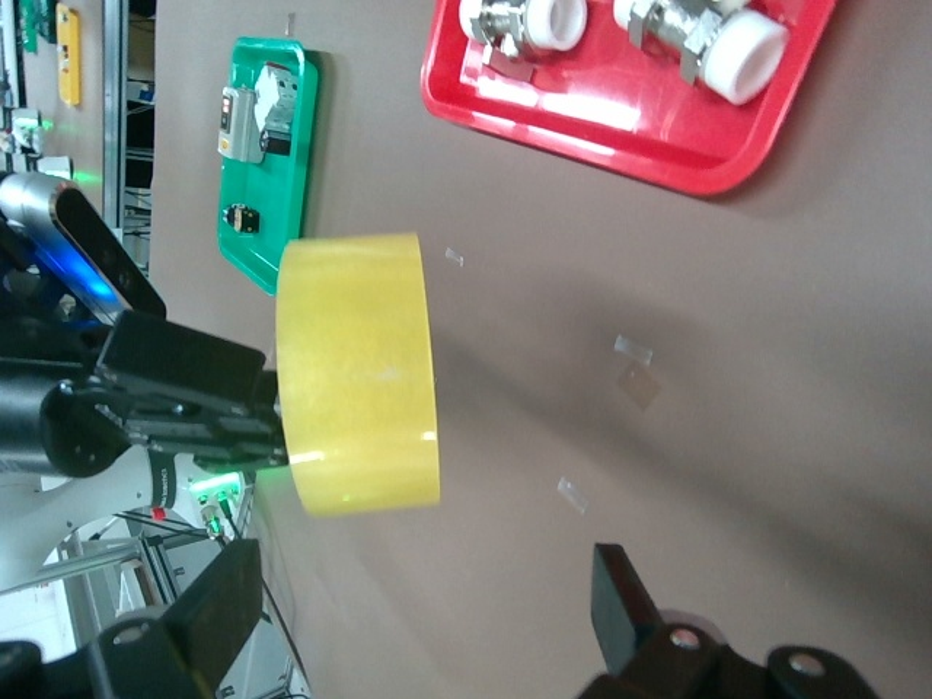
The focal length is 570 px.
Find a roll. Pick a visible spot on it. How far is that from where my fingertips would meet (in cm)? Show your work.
Where the fingertips would meet: at (432, 557), depth ≈ 16.4 cm
Roll: at (356, 373), depth ≈ 21.9 cm
Forward = object depth − fingertip depth = 21.9 − 16.4 = 5.5 cm
Right of the fingertips ≈ -3.3 cm
Down from the fingertips ≈ -5.1 cm
Total distance = √(forward² + right² + down²) = √(5.5² + (-3.3)² + (-5.1)²) = 8.2 cm
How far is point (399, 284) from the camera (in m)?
0.230
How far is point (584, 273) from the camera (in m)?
0.427
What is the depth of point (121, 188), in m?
1.890
